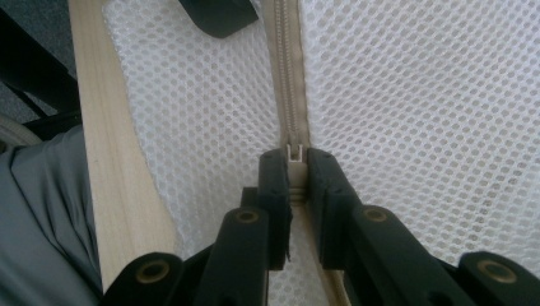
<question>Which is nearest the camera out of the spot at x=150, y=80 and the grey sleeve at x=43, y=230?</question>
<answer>spot at x=150, y=80</answer>
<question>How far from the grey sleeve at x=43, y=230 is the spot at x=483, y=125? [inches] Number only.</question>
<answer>10.3</answer>
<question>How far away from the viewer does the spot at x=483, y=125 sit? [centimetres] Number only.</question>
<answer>12.3</answer>
